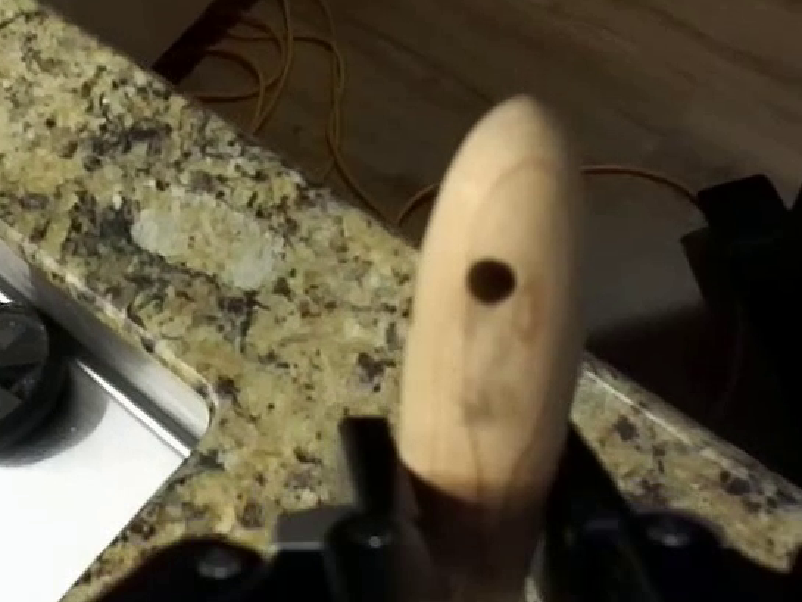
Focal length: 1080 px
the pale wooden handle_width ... 2.2 cm
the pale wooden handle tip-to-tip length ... 6.8 cm
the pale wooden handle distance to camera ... 13.6 cm
